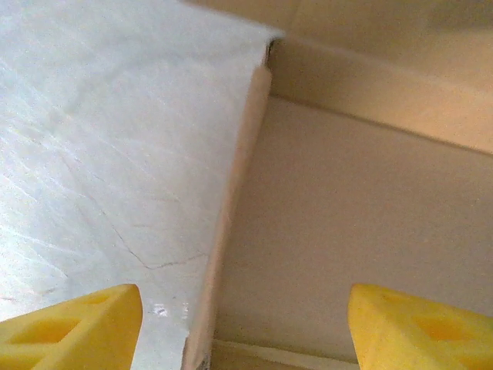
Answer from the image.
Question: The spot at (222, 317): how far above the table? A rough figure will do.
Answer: 0.00 meters.

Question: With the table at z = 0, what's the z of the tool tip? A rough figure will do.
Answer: 0.10 meters.

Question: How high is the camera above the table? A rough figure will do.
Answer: 0.18 meters.

